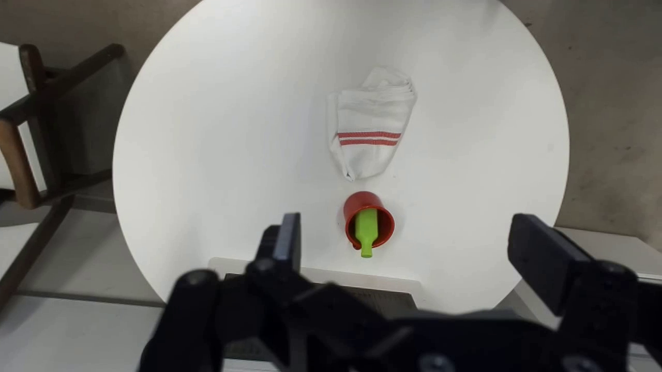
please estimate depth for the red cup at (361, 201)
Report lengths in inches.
28.4 inches
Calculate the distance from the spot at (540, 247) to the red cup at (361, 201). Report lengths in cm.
58.4 centimetres
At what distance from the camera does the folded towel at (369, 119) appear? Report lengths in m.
0.681 metres
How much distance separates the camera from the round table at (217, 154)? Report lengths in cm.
71.9 centimetres
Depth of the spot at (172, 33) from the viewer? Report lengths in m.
0.636 metres
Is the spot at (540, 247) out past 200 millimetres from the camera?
No
